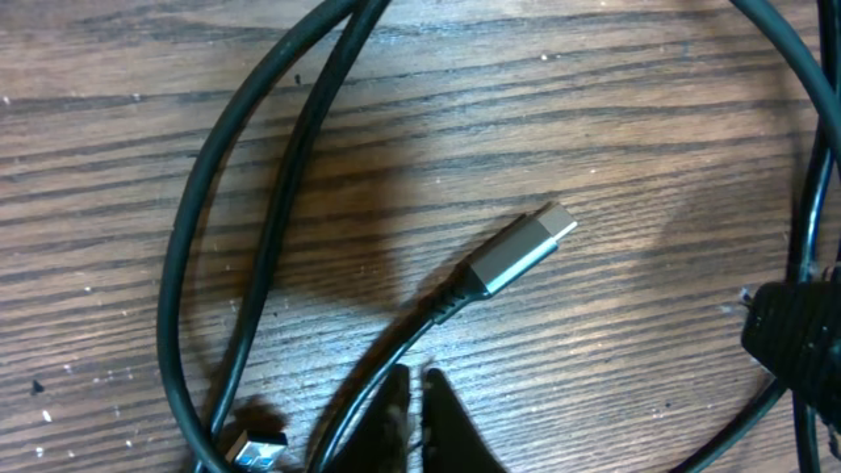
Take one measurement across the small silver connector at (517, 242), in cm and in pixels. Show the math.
True size ≈ 1.2 cm
Edge pixels: (506, 227), (533, 264)
Apparent size = √((533 - 506)² + (264 - 227)²) = 46 px
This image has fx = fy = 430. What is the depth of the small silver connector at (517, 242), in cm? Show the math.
Depth = focal length · true size / apparent size = 430 · 1.2 / 46 = 11.2 cm
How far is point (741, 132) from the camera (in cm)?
11.5
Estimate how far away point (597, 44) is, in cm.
10.2
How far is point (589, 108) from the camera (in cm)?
10.6
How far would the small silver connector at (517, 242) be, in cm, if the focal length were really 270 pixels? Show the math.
Depth = focal length · true size / apparent size = 270 · 1.2 / 46 = 7.0 cm
